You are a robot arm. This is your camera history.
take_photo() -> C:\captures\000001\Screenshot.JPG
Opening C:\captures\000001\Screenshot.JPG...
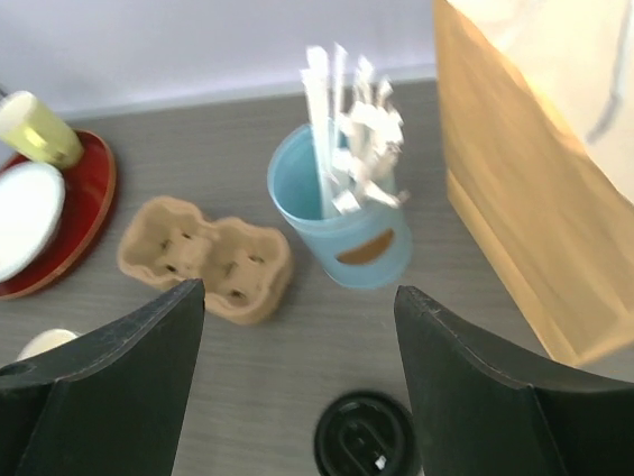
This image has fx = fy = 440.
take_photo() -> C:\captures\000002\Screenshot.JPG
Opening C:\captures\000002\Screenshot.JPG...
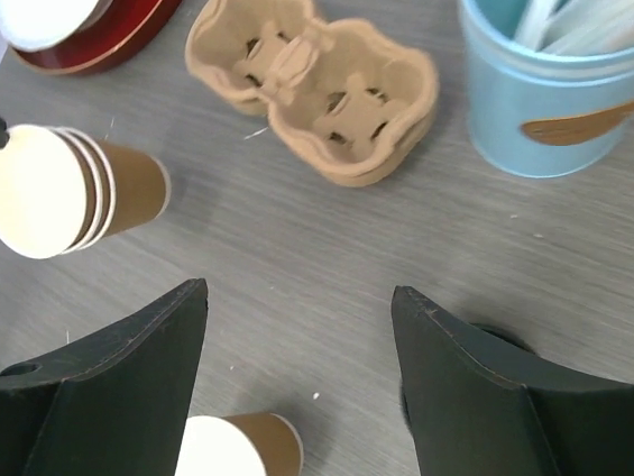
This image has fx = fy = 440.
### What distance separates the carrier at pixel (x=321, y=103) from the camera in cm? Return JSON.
{"estimate_cm": 34.8}

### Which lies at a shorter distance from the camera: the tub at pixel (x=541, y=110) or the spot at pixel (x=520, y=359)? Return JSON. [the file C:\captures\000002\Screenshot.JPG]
{"estimate": "spot at pixel (x=520, y=359)"}

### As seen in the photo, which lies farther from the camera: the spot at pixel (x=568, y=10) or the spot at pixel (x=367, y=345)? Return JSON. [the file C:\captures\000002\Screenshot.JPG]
{"estimate": "spot at pixel (x=367, y=345)"}

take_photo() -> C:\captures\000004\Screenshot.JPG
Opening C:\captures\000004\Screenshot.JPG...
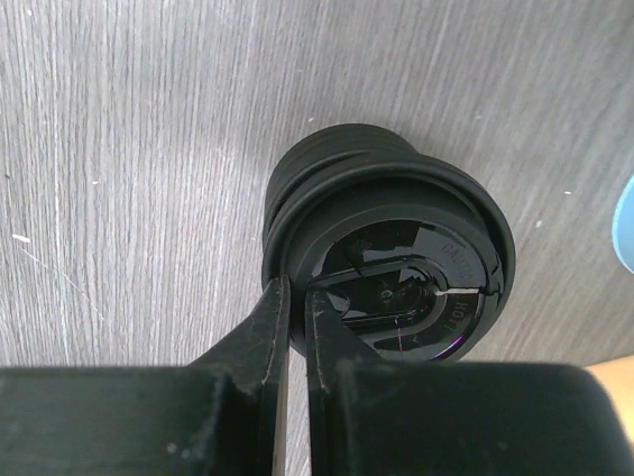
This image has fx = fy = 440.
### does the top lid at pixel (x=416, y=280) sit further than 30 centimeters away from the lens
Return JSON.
{"estimate": false}

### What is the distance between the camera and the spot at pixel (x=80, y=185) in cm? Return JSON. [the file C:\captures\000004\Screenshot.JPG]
{"estimate_cm": 21.5}

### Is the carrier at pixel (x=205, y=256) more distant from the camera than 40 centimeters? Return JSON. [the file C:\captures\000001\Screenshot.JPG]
{"estimate": true}

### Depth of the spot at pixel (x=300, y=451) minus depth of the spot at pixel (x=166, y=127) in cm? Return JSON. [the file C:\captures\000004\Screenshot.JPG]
{"estimate_cm": 11.8}

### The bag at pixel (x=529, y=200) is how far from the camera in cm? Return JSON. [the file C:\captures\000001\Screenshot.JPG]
{"estimate_cm": 28.4}

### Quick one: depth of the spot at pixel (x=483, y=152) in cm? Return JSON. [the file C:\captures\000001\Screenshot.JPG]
{"estimate_cm": 32.3}

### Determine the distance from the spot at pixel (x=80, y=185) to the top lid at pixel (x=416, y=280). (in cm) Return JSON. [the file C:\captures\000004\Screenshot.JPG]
{"estimate_cm": 17.1}

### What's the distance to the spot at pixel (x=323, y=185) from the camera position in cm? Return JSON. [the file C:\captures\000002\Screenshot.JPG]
{"estimate_cm": 38.0}

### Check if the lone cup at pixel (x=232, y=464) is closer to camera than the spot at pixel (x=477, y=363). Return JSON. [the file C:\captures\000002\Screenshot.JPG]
{"estimate": false}

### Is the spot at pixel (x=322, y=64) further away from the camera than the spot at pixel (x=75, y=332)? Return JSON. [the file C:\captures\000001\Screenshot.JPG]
{"estimate": false}

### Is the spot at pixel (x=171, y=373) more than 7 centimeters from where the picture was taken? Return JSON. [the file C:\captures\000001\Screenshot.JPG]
{"estimate": true}

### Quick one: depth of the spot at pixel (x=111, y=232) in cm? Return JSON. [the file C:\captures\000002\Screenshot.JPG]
{"estimate_cm": 32.6}

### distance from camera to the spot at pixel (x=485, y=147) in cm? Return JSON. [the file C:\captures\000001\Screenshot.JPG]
{"estimate_cm": 31.5}

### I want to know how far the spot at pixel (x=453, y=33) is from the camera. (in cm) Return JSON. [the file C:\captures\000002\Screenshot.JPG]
{"estimate_cm": 36.5}

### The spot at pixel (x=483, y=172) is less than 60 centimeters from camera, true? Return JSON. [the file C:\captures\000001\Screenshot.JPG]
{"estimate": true}

